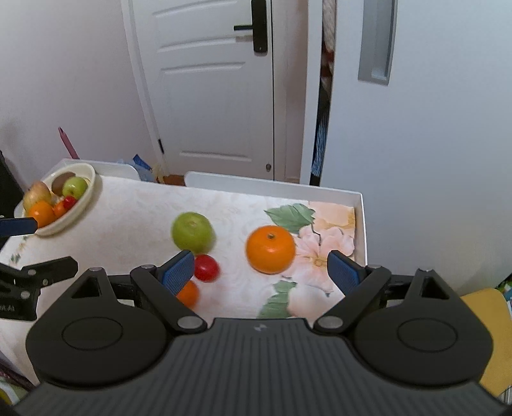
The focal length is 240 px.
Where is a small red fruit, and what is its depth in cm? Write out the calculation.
Pixel: (206, 268)
Opposite edges: (207, 254), (207, 282)
Size in the image = 282 − 254 = 28 px
True size ≈ 3.2 cm
Distance = focal length × true size / size in the image = 240 × 3.2 / 28 = 27.4 cm
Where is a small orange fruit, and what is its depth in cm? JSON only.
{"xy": [189, 293], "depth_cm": 23.1}
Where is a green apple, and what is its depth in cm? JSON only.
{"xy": [193, 232], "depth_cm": 27.0}
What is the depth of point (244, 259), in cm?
29.0
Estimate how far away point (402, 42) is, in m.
0.221
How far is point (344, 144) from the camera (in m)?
0.351
